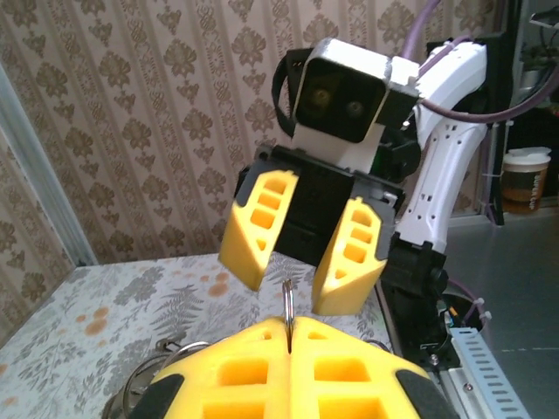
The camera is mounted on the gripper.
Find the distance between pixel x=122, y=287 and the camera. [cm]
74.8 cm
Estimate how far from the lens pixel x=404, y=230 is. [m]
0.477 m
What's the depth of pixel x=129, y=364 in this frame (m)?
0.554 m
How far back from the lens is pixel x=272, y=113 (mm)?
720 mm
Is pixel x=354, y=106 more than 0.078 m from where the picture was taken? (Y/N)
Y
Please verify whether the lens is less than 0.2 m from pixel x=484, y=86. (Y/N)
N
